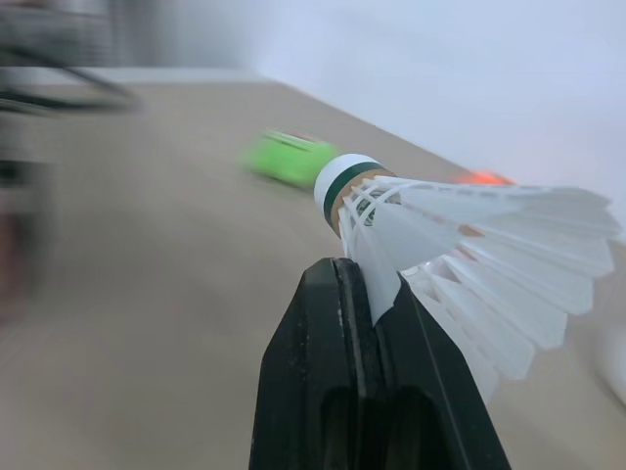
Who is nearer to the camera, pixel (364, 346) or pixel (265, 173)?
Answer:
Pixel (364, 346).
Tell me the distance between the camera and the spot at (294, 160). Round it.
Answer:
Approximately 17 in.
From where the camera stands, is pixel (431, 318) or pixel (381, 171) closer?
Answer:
Pixel (431, 318).
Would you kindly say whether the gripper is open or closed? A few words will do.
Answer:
Closed on the shuttlecock
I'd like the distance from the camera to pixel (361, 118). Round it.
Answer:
Approximately 29 in.
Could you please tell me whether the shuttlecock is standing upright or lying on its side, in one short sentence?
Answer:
The shuttlecock is tilted on its side.
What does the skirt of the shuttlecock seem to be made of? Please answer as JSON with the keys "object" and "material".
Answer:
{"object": "shuttlecock skirt", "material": "plastic"}
